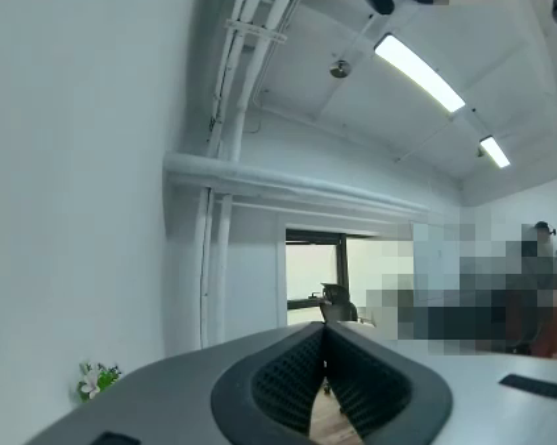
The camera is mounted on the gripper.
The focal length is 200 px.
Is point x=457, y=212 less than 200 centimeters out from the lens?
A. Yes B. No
B
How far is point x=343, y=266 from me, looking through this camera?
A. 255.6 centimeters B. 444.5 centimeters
A
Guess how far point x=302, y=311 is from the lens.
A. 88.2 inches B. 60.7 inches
A
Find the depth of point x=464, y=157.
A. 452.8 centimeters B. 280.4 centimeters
B
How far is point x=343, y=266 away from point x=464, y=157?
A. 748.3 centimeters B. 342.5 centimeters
B
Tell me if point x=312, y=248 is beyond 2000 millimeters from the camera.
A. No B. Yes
B
